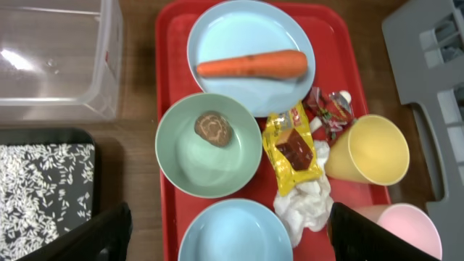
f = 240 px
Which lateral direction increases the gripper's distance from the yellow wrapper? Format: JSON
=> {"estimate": "left"}
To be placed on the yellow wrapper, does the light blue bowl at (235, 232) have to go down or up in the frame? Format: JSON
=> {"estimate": "up"}
